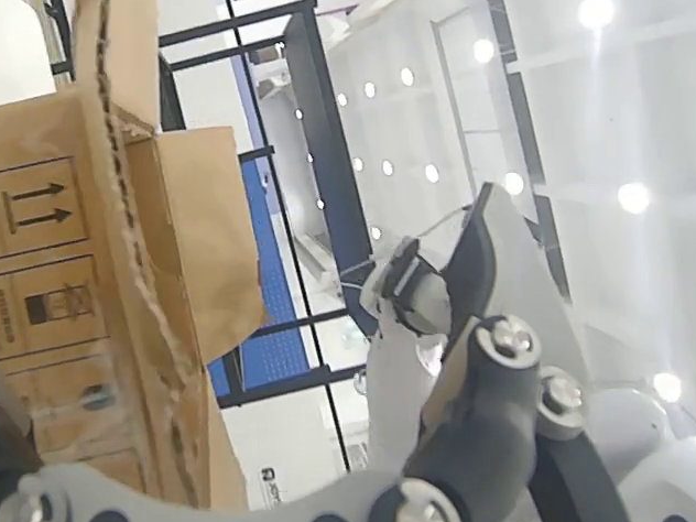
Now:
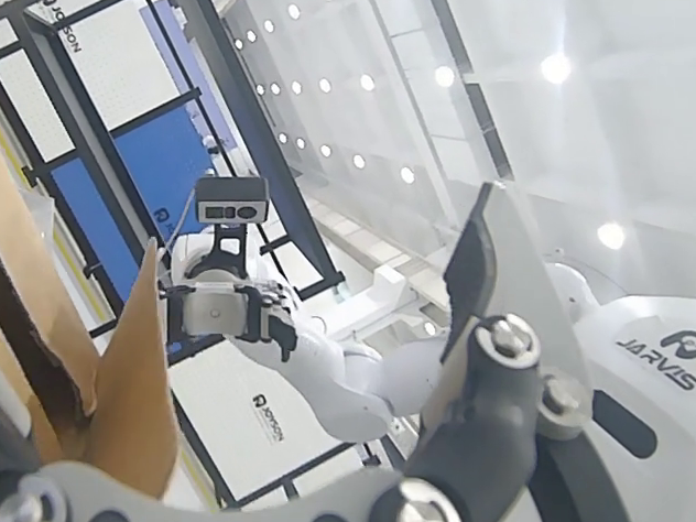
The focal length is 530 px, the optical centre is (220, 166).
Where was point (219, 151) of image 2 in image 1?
[280, 211]
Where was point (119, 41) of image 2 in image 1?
[210, 87]
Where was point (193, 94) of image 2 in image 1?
[266, 151]
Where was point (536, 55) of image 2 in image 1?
[614, 180]
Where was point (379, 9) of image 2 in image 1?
[458, 103]
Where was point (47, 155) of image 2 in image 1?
hidden
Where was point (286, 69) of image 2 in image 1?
[353, 145]
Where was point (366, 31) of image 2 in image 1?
[440, 122]
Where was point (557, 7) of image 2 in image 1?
[645, 134]
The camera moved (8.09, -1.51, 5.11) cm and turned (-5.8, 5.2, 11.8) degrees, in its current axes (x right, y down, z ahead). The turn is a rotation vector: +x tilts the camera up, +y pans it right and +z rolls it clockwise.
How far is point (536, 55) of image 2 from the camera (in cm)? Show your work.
In image 1: (614, 180)
Lens distortion: too large to triangulate
Depth by eye: about 504.7 cm
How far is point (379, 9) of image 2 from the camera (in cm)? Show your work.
In image 1: (458, 103)
Lens distortion: small
With the camera's turn undone = (458, 103) rotated by (5.8, -5.2, -11.8) degrees = (384, 9)
Parallax in x = 384 - 379 = 5 px, too small to triangulate
Depth by eye: about 624.7 cm
